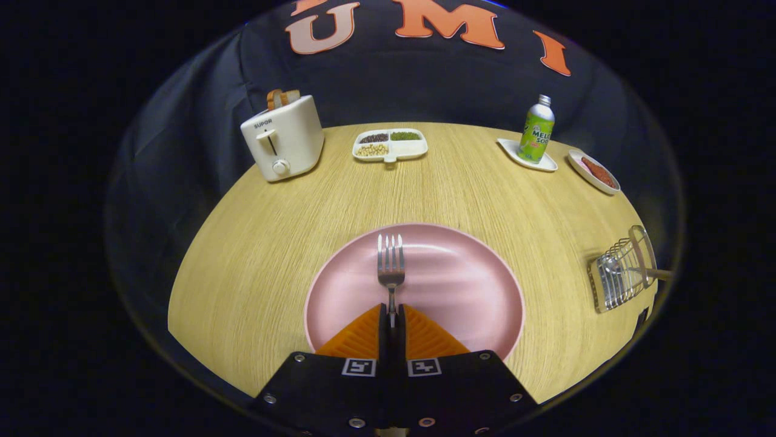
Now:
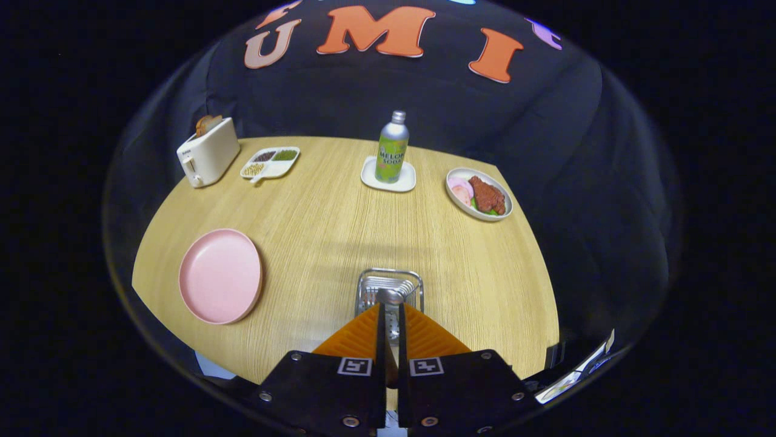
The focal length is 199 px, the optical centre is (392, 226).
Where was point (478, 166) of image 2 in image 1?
[571, 149]
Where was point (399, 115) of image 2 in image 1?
[545, 98]
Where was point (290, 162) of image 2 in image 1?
[421, 141]
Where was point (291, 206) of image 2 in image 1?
[465, 188]
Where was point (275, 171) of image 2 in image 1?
[408, 151]
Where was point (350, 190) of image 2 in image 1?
[512, 170]
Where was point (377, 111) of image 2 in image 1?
[477, 97]
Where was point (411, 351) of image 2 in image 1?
on the gripper
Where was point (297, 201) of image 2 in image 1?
[468, 183]
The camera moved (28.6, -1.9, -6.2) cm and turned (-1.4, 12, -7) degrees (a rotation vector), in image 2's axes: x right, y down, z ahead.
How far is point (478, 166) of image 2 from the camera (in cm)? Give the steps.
Same point in image 1: (571, 149)
Lens distortion: too large to triangulate
Depth by eye ≈ 62.3 cm
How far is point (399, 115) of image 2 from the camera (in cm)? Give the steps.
Same point in image 1: (545, 98)
Lens distortion: too large to triangulate
Depth by eye ≈ 34.5 cm
